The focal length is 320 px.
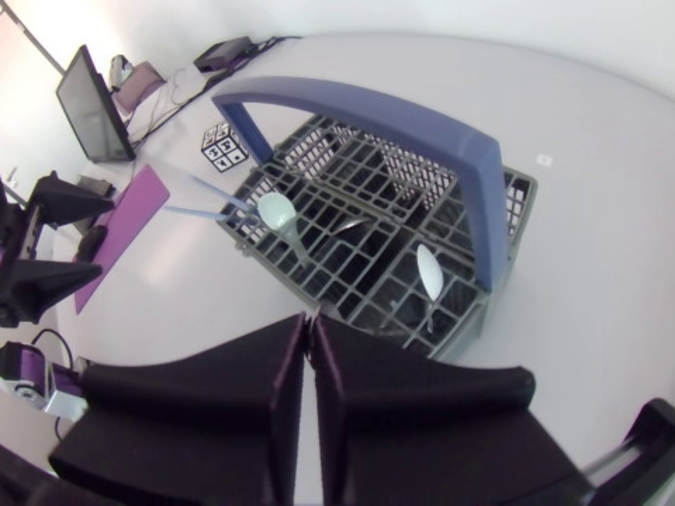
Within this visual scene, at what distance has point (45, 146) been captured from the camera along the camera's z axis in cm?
155.7

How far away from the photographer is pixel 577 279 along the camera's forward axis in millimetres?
236

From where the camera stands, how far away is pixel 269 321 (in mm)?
342

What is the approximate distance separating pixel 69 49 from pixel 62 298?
8.163 feet

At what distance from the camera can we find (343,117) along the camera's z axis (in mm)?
128

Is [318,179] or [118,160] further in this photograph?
[118,160]

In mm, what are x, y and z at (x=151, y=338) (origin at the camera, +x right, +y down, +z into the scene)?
(-268, 128, 397)

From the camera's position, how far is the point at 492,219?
0.116 meters

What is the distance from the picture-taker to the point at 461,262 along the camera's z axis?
0.547 feet

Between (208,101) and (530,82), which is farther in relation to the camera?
(208,101)

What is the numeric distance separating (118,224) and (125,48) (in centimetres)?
219.3

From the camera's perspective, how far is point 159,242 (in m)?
0.502

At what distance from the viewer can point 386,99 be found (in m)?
0.120

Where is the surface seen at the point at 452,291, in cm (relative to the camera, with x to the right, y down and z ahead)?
(6.2, 2.1, 16.5)

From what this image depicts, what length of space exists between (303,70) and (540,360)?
0.680m

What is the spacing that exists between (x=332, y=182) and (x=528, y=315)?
205 millimetres

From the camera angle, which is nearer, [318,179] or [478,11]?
[318,179]

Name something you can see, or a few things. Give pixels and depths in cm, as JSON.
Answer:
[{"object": "silver spoon", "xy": [429, 267], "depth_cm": 16.6}, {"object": "pale green spoon", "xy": [277, 212], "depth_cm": 21.8}, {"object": "blue handle", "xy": [367, 120], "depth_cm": 11.9}]
